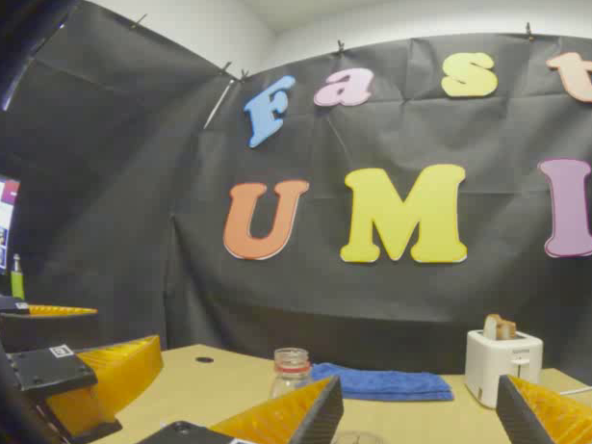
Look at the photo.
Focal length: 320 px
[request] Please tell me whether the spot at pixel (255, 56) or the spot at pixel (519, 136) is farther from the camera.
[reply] the spot at pixel (255, 56)
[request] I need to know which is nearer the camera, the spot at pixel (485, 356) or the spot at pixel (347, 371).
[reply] the spot at pixel (485, 356)
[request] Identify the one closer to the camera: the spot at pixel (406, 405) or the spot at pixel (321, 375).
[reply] the spot at pixel (406, 405)
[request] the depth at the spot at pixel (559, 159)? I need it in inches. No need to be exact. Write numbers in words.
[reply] twenty-four inches
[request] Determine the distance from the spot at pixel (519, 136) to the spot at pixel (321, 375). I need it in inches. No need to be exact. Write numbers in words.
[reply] thirty-seven inches
